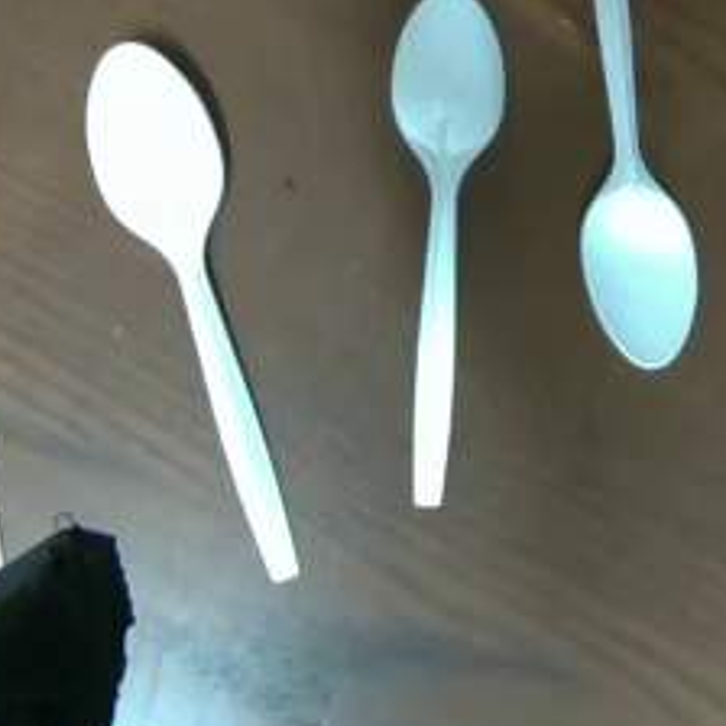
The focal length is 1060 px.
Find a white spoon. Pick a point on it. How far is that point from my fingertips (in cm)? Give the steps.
Where the fingertips would meet: at (470, 588), depth ≈ 9.5 cm
White spoon: at (153, 137), depth ≈ 32.6 cm
Ahead = object depth - fingertip depth = 32.6 - 9.5 = 23.1 cm
Right of the fingertips ≈ -10.0 cm
Down from the fingertips ≈ -5.8 cm
Distance = √(ahead² + right² + down²) = √(23.1² + (-10.0)² + (-5.8)²) = 25.8 cm
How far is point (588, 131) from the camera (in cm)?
35.5
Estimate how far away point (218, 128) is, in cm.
33.8
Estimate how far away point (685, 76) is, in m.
0.36
